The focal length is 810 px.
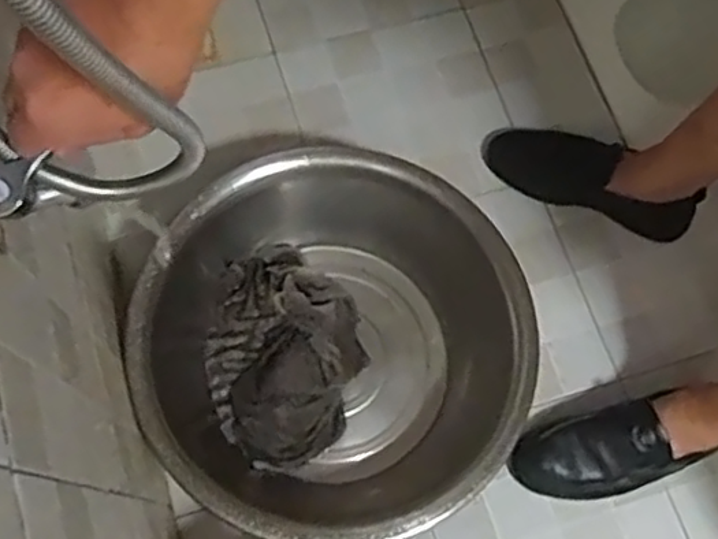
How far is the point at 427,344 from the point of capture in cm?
105.3

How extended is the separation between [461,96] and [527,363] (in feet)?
1.824

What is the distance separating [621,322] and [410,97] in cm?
49.9

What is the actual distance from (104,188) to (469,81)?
926 mm

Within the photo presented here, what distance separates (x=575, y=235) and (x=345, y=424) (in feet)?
1.361

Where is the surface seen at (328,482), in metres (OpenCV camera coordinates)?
(-0.037, 0.262, 0.990)

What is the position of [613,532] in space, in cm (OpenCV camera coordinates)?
(31.1, 32.3, 100.1)

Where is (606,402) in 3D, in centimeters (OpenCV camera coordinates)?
(31.8, 17.1, 104.8)

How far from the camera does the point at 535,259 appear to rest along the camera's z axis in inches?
43.98

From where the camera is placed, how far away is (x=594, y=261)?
3.683 ft

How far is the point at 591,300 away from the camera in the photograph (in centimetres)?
111.0

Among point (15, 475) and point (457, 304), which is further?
point (457, 304)

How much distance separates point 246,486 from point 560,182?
588mm

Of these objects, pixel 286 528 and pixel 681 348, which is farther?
pixel 681 348

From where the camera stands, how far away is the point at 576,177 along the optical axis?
1130 millimetres

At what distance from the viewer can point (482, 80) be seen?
1328mm

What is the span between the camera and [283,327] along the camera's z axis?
3.343 ft

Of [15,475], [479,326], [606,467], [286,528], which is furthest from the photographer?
[479,326]

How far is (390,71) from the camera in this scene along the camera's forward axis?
1325mm

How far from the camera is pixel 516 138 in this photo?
1164mm

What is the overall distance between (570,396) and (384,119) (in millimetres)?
539

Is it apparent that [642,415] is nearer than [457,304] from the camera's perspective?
Yes

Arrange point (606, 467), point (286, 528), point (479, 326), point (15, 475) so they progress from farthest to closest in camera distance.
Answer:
point (479, 326)
point (606, 467)
point (286, 528)
point (15, 475)
